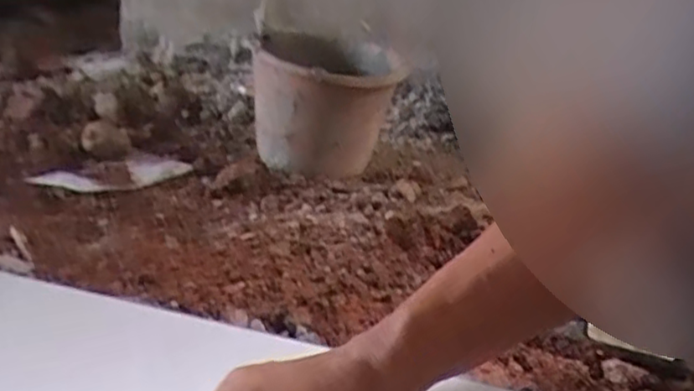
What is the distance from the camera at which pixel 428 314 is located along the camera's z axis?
33.1 centimetres

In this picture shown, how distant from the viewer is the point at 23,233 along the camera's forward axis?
0.761 m

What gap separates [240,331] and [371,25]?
0.729 metres

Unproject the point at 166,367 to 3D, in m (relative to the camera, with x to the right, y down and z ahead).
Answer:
(-0.173, 0.164, 0.628)

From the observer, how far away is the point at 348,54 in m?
1.107

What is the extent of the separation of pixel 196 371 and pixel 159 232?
0.240 metres

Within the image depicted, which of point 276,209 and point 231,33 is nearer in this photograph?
point 276,209

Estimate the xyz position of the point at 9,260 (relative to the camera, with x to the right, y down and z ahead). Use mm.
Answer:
(-366, 70, 710)

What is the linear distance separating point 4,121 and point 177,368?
0.746 m

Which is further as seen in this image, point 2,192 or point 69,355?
point 2,192

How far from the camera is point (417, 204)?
0.960 meters

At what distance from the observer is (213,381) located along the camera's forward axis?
643 millimetres

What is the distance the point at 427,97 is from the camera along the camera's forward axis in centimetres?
135.7

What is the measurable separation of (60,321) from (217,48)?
3.323 ft

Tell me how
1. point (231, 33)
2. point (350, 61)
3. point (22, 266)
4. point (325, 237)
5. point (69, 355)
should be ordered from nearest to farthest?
point (69, 355)
point (22, 266)
point (325, 237)
point (350, 61)
point (231, 33)

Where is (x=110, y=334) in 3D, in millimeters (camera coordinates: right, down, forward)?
(-221, 130, 612)

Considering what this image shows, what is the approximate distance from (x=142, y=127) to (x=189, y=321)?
1.921ft

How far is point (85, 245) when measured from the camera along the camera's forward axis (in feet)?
2.603

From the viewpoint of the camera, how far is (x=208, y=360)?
632mm

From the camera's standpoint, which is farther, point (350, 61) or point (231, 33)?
point (231, 33)

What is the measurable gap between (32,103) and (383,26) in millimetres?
652

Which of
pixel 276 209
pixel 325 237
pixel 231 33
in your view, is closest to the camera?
pixel 325 237

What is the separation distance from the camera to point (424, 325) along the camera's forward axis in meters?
0.328
